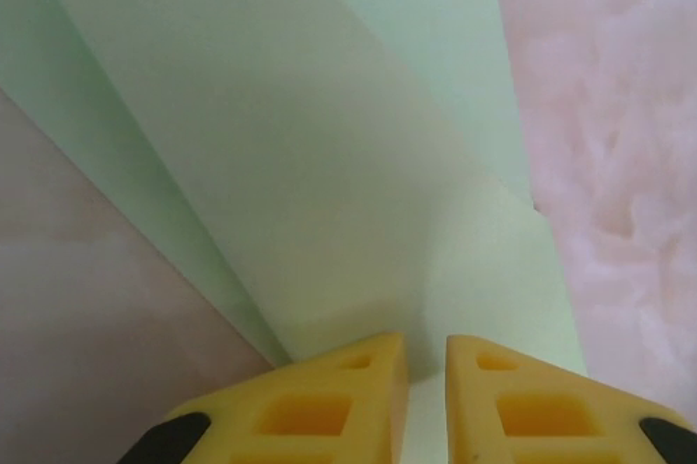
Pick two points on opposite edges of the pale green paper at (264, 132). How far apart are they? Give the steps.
Physical size ≈ 3.6 cm
Edge pixels: (187, 199), (375, 38)
Size in pixels = √((375 − 187)² + (199 − 38)²) = 248 px
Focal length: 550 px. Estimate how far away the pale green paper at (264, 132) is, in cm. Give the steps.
Depth = focal length × physical size ÷ size in pixels = 550 × 3.6 ÷ 248 = 8.0 cm
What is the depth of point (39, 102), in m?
0.065
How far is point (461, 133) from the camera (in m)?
0.098
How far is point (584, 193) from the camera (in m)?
0.116
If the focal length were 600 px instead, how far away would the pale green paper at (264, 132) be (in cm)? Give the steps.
Depth = focal length × physical size ÷ size in pixels = 600 × 3.6 ÷ 248 = 8.7 cm
